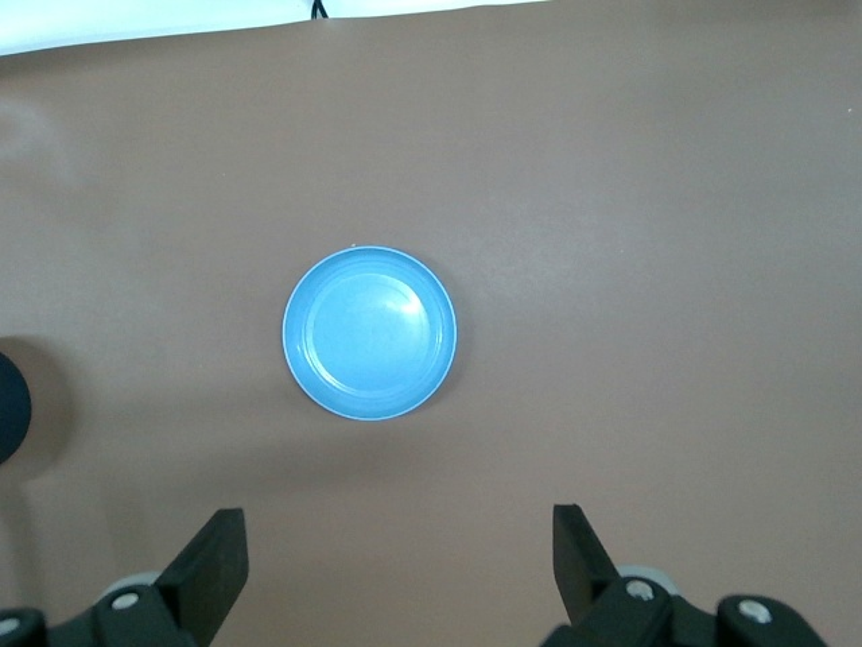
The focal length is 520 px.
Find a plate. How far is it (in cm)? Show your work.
Pixel: (369, 316)
Endpoints: (283, 333), (455, 333)
Size in the image = 455 - 283 = 172 px
Real size ≈ 19.7 cm
Distance from the camera = focal length · real size / size in the image = 520 · 19.7 / 172 = 59.6 cm
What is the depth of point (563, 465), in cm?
61.7
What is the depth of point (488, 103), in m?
0.608
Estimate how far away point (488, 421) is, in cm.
61.7
